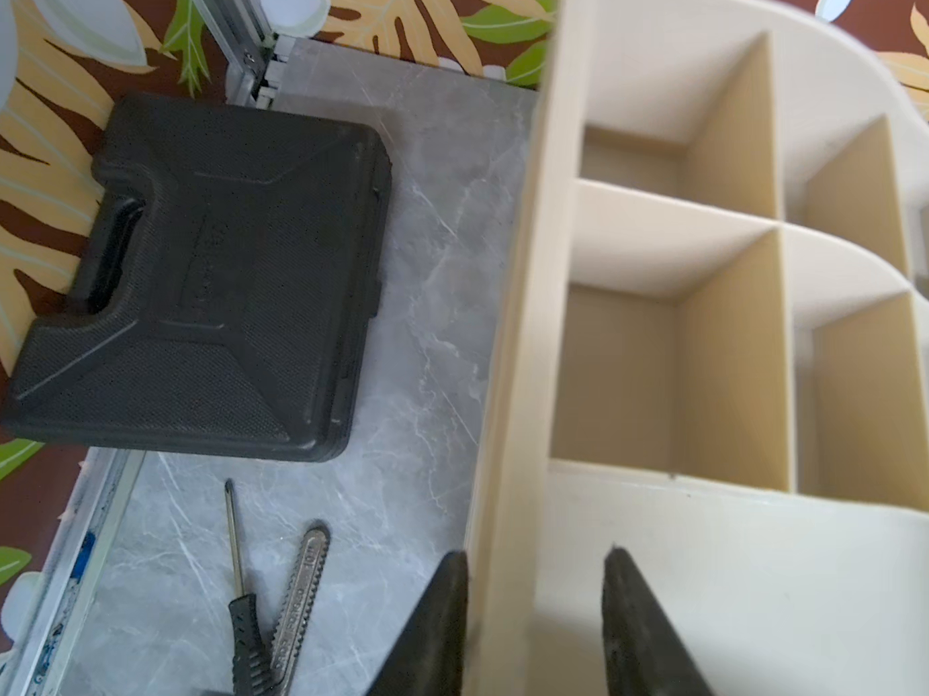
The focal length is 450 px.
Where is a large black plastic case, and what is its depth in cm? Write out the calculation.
Position in the image: (201, 346)
Opposite edges: (175, 450), (226, 106)
Apparent size = sqrt((226 - 175)^2 + (450 - 106)^2) = 348 px
Actual size: about 22.6 cm
Distance = focal length * actual size / apparent size = 450 * 22.6 / 348 = 29.2 cm
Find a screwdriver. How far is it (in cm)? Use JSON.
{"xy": [250, 665], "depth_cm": 27.7}
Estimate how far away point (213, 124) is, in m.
0.324
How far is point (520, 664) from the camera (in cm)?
7.9
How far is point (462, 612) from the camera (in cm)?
8.5
